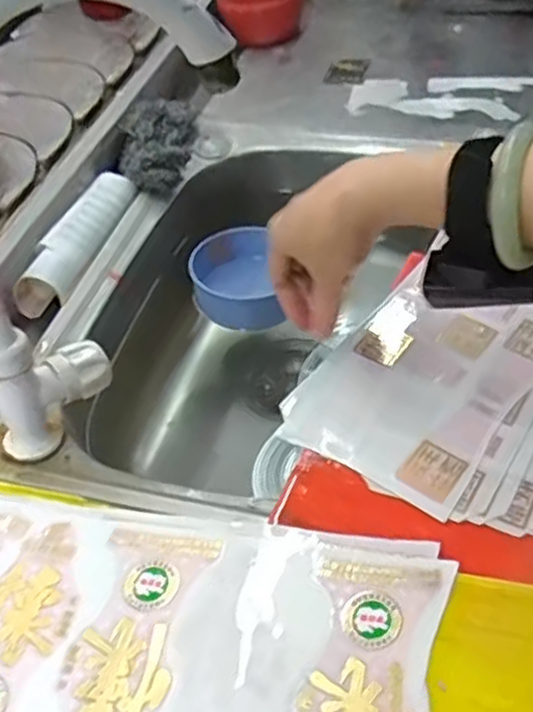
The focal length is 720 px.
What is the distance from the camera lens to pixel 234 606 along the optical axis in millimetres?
422

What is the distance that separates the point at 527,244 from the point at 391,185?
84mm

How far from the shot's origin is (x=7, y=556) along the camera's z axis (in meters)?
0.47

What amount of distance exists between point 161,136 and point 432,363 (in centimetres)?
40.0

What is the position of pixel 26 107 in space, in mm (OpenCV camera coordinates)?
(-257, -265, 828)

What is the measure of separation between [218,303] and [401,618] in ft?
1.17

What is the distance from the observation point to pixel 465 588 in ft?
1.32

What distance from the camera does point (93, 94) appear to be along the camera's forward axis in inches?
33.44

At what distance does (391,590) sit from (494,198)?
8.95 inches

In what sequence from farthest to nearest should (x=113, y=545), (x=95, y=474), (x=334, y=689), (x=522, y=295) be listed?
(x=95, y=474), (x=113, y=545), (x=522, y=295), (x=334, y=689)

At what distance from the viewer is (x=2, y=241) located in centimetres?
68.9

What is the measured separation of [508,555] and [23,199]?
1.844 feet

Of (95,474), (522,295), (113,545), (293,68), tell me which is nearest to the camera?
(522,295)

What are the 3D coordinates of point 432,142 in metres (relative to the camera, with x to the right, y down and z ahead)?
(0.169, -0.214, 0.744)

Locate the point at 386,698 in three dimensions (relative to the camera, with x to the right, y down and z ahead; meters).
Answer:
(0.065, 0.187, 0.371)

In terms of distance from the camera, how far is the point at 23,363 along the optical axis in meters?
0.49

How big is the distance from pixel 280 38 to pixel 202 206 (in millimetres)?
265

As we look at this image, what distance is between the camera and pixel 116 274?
0.67 meters

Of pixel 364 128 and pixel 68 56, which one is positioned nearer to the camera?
pixel 364 128

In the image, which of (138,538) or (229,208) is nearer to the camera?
(138,538)

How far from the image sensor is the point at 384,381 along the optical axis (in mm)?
529

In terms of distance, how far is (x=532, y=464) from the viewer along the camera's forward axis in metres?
0.46

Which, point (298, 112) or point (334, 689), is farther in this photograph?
point (298, 112)
